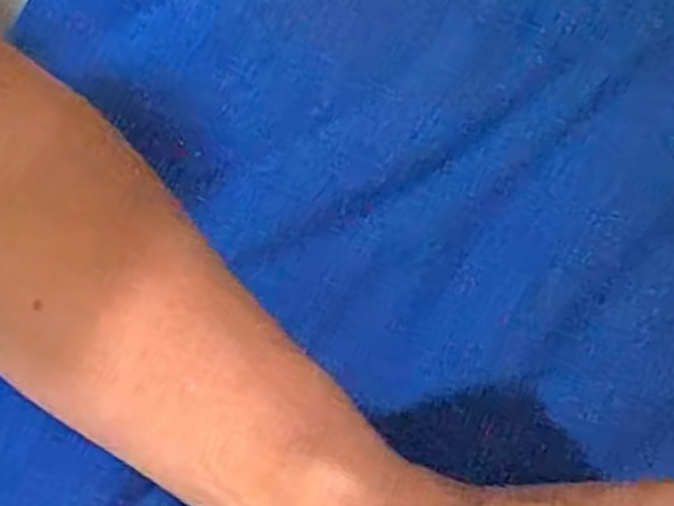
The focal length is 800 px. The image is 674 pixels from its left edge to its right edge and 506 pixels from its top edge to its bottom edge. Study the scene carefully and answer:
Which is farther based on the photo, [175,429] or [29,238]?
[29,238]

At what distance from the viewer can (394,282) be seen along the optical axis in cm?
74.8

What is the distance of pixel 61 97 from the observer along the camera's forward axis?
0.31 m

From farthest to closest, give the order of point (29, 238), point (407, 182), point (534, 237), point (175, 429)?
1. point (407, 182)
2. point (534, 237)
3. point (29, 238)
4. point (175, 429)

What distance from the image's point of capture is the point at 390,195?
0.74 m

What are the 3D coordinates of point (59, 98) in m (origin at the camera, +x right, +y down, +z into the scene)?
(-0.103, -0.058, 0.309)

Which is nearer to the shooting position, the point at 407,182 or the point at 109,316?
the point at 109,316

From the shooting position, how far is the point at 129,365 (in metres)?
0.26

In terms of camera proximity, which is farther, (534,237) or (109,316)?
(534,237)

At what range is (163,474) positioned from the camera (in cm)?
26.0

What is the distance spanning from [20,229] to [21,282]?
19 mm

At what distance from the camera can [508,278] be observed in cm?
67.1

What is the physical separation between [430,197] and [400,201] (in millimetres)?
37

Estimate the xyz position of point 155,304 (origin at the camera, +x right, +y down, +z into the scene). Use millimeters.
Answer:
(-57, 16, 261)

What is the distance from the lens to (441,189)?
70.2cm

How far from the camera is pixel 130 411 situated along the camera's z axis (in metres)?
0.26

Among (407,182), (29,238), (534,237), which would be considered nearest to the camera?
(29,238)

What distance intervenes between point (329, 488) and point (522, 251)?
18.85 inches

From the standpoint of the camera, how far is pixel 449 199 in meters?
0.70

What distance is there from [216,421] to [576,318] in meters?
0.48

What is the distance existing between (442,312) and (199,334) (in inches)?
18.68

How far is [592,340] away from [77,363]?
0.48 m

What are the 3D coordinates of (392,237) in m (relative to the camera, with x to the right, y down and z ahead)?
(0.052, -0.015, 0.744)
